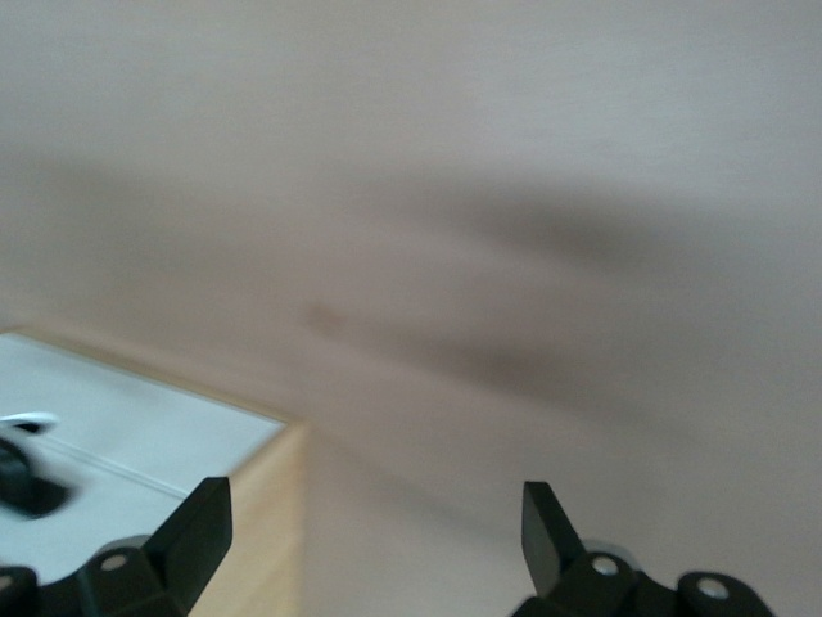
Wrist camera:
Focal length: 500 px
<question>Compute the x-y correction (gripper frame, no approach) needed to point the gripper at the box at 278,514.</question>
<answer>left: 3.9 in; down: 5.3 in</answer>
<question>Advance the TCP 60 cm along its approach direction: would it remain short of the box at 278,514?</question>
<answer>no</answer>
